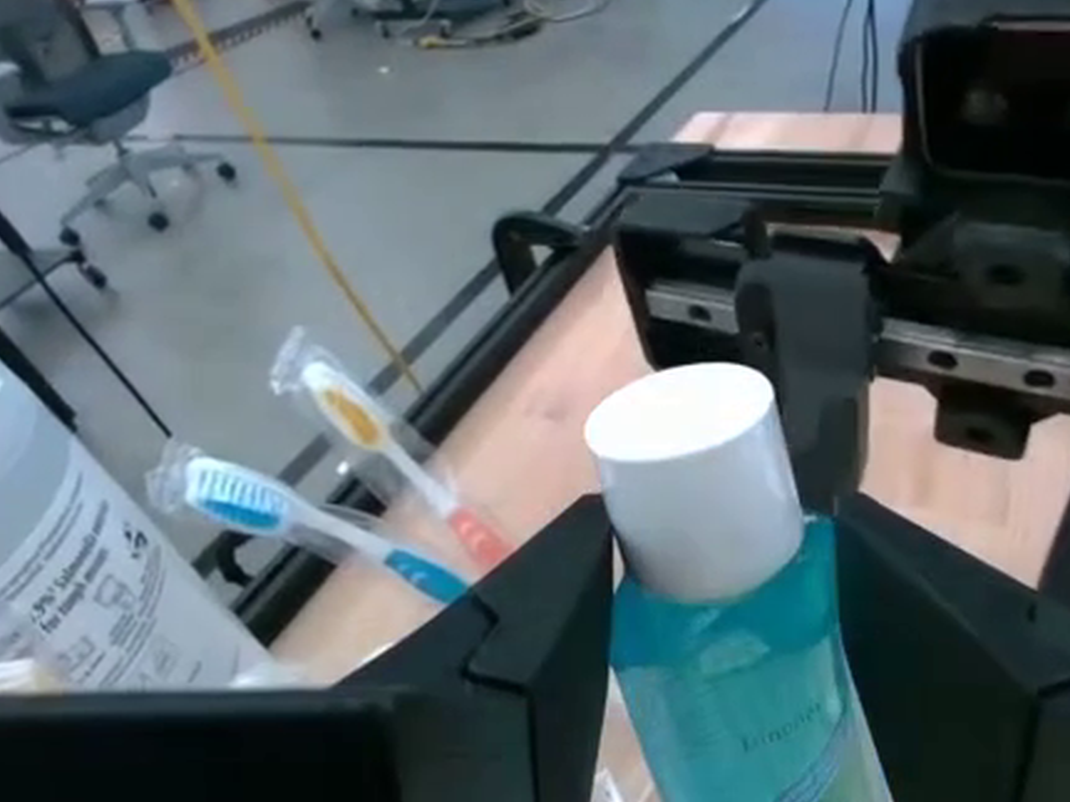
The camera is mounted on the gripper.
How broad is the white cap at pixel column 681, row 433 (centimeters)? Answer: 2.1 cm wide.
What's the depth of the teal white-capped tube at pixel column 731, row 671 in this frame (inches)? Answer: About 3.6 in.
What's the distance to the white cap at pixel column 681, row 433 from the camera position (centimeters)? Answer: 8.7 cm from the camera.
